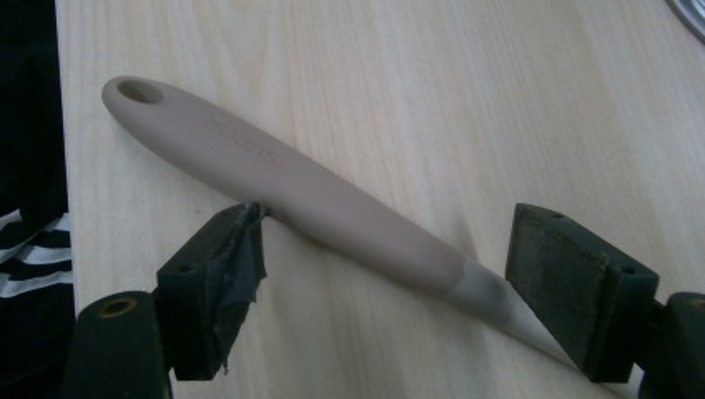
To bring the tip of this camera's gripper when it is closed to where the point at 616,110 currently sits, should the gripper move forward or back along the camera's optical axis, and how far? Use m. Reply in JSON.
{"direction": "forward", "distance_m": 0.020}

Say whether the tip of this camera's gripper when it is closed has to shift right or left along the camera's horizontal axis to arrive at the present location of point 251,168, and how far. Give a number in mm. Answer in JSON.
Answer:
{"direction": "left", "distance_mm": 38}

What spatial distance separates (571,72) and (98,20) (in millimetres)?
169

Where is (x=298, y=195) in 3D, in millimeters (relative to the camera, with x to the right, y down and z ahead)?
(-15, -2, 105)

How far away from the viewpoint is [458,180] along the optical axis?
0.405 ft

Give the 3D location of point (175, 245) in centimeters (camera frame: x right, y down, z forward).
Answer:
(-5.6, 1.4, 11.4)

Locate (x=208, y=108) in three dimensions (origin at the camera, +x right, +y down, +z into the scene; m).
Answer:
(-0.043, -0.028, 0.109)

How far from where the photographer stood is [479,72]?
0.427 feet

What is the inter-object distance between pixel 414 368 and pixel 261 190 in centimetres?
7.3

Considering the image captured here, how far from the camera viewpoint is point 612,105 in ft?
0.434

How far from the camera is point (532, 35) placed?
0.441 feet

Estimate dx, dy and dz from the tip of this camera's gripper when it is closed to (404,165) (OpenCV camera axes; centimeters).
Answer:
(0.9, -2.0, 1.1)

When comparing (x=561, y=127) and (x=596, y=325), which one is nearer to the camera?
(x=596, y=325)

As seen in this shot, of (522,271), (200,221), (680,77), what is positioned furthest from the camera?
(680,77)

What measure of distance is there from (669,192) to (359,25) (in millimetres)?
126

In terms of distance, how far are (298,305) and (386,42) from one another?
9.6cm

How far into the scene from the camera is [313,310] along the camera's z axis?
11.5cm

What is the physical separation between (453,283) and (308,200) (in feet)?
0.164

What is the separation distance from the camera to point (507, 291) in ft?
0.315

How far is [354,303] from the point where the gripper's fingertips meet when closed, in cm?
2.6

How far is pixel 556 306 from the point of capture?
3.11 inches

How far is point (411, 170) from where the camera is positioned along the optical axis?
0.123m

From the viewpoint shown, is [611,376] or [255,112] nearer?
[611,376]

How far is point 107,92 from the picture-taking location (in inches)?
4.12

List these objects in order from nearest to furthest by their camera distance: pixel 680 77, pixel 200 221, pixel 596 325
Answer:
pixel 596 325 < pixel 200 221 < pixel 680 77

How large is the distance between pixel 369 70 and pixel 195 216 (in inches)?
3.05

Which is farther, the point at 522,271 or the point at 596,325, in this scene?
the point at 522,271
